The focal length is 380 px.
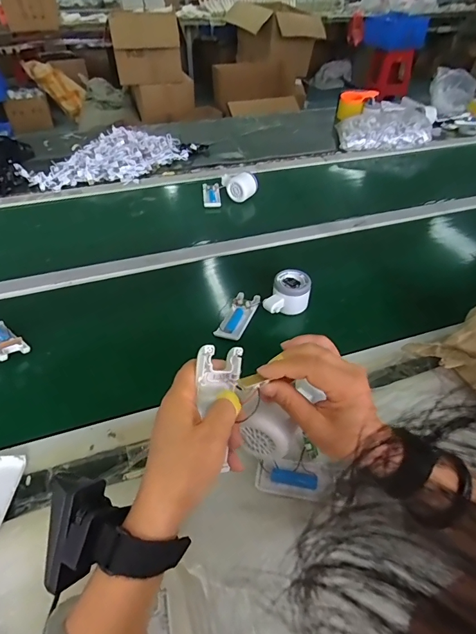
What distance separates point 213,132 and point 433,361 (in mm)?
1058

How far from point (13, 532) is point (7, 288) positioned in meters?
0.437

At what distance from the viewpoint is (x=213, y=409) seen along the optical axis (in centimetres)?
28.7

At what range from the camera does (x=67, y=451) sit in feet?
1.471

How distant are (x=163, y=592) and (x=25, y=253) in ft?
2.162

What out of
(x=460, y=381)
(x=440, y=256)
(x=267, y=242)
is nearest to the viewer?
(x=460, y=381)

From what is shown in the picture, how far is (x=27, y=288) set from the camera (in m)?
0.682

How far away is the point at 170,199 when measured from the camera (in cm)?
89.4

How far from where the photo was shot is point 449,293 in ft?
3.637

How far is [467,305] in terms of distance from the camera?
109.9cm

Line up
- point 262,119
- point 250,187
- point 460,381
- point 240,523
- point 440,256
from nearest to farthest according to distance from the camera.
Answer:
point 240,523
point 460,381
point 250,187
point 440,256
point 262,119

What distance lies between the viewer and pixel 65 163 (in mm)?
956

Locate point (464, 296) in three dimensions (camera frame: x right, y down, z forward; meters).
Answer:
(0.645, -0.058, 1.096)

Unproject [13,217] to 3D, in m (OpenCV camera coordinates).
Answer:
(-0.478, -0.211, 0.817)

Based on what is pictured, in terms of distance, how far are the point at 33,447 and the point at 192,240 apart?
580 millimetres

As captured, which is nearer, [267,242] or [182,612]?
[182,612]

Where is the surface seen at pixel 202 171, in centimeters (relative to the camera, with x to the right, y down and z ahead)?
(-9.5, -38.7, 102.2)

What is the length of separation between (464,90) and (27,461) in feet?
5.335

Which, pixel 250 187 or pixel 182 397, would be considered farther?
pixel 250 187

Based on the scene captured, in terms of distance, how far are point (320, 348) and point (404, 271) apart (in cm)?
97.7

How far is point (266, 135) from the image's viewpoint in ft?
3.981

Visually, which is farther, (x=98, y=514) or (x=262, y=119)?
(x=262, y=119)

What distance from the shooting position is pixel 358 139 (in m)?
1.095
